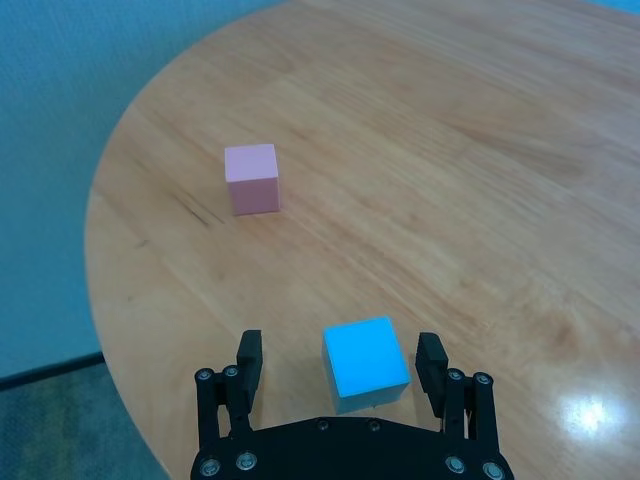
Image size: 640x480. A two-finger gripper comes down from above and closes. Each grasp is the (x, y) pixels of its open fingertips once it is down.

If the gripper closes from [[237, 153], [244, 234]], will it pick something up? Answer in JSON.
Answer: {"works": true}

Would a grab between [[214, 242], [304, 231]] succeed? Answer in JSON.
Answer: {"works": false, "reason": "misses"}

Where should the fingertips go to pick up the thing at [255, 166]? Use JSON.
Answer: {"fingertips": [[213, 193], [295, 184]]}

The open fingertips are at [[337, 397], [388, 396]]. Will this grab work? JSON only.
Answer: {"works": false, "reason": "too_narrow"}

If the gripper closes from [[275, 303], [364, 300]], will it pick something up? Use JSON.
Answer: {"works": false, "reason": "misses"}

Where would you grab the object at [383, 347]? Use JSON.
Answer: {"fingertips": [[303, 387], [412, 361]]}

